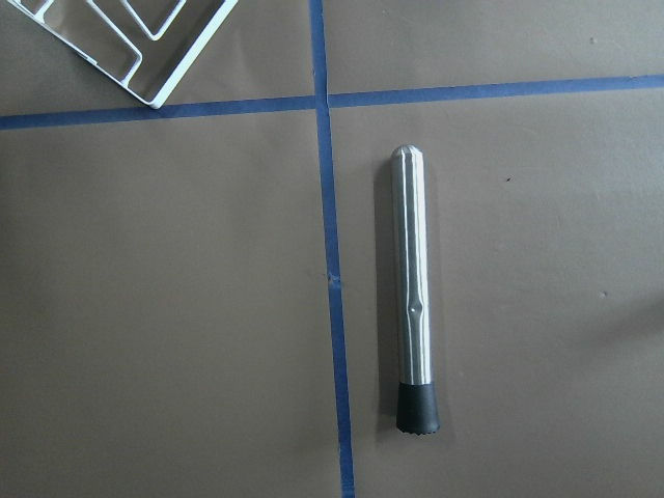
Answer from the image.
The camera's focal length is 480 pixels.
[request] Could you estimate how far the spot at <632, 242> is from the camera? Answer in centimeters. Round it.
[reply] 37 centimeters
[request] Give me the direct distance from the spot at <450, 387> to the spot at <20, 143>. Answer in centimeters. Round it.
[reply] 37 centimeters
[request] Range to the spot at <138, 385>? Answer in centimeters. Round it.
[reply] 36 centimeters
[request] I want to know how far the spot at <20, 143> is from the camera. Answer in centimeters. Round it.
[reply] 36 centimeters
